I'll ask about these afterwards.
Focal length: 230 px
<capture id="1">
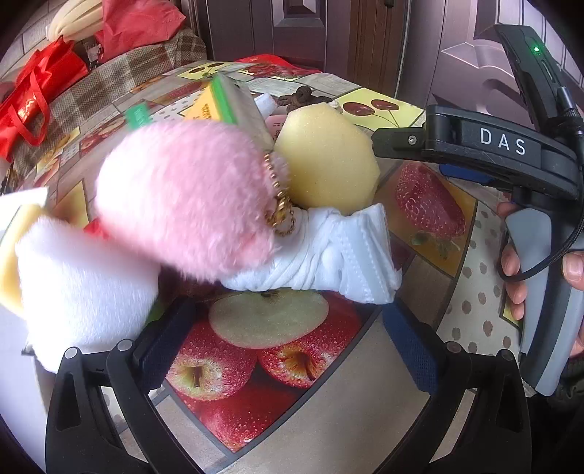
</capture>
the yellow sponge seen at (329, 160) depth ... 10.9 centimetres
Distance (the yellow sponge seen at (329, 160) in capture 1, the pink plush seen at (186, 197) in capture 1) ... 7.3 centimetres
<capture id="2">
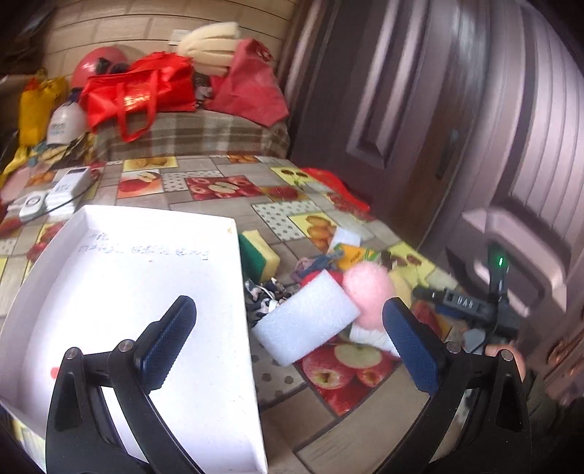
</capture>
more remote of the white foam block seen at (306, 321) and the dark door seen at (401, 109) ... the dark door
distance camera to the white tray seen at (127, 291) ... 20.3 centimetres
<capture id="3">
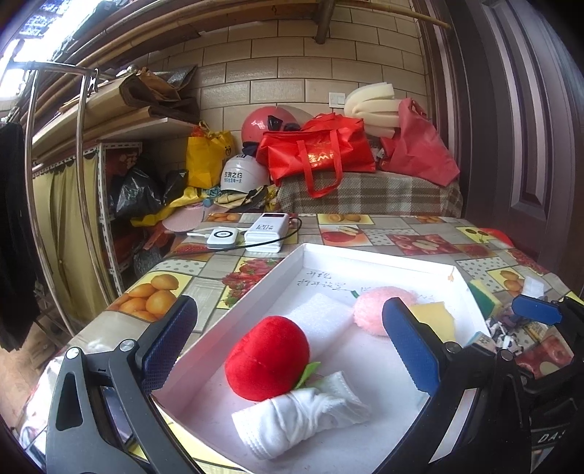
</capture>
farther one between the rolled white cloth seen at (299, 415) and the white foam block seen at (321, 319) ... the white foam block
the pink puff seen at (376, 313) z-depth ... 19.8 centimetres
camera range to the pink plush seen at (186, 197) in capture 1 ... 6.8 centimetres
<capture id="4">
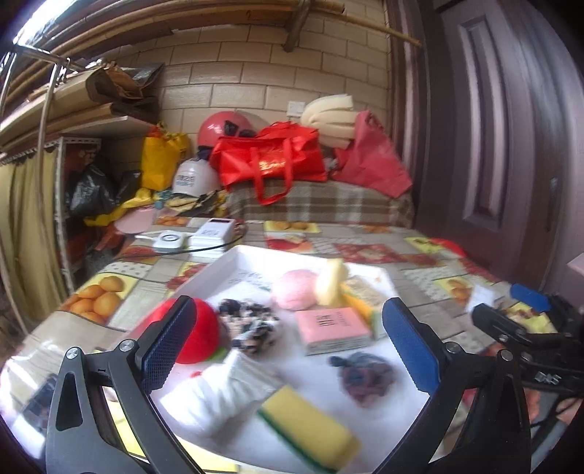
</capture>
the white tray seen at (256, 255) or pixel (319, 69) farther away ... pixel (319, 69)
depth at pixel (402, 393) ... 15.2 centimetres
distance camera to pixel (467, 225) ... 72.5 centimetres
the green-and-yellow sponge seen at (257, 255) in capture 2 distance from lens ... 27.3 centimetres
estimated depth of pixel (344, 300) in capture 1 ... 11.3 centimetres
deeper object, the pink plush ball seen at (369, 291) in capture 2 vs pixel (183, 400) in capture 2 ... the pink plush ball seen at (369, 291) in capture 2
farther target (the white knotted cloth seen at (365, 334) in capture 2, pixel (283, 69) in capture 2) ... pixel (283, 69) in capture 2
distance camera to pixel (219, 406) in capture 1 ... 8.3 centimetres
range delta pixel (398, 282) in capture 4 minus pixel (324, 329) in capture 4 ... 17.1 centimetres
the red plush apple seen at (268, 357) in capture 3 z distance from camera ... 12.6 centimetres
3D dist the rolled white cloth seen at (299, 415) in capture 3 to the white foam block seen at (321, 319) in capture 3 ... 11.4 centimetres
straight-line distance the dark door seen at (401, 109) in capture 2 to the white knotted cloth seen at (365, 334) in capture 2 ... 77.6 centimetres
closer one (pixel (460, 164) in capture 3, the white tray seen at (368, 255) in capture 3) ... the white tray seen at (368, 255) in capture 3
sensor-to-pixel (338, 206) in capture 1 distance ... 11.6 centimetres
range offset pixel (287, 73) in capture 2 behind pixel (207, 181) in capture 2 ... 30.9 centimetres
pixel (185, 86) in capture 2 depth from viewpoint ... 55.7 centimetres
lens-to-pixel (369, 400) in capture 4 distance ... 13.3 centimetres
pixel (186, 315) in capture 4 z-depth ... 9.5 centimetres
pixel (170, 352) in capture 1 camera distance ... 7.6 centimetres
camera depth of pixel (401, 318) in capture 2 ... 8.6 centimetres
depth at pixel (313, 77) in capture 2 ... 72.8 centimetres
